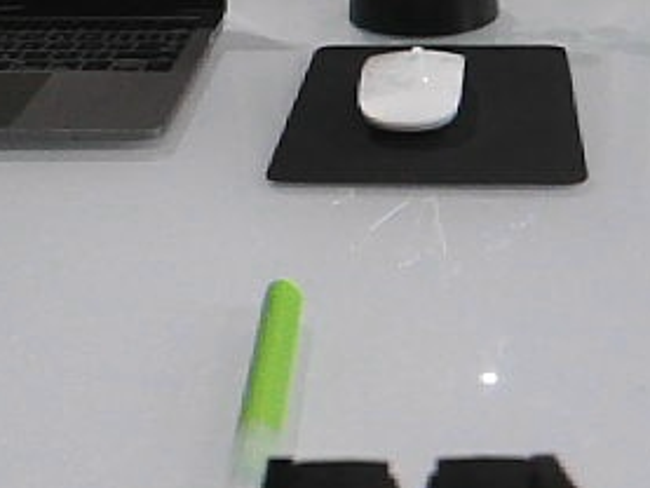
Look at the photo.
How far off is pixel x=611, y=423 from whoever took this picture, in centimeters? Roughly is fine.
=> 41
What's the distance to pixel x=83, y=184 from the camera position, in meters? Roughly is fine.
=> 0.60
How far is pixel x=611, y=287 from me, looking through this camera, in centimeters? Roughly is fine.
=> 48
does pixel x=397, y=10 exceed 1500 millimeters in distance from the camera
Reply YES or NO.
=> NO
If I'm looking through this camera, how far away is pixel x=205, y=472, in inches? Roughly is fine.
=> 16
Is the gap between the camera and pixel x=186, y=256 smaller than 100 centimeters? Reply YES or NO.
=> YES
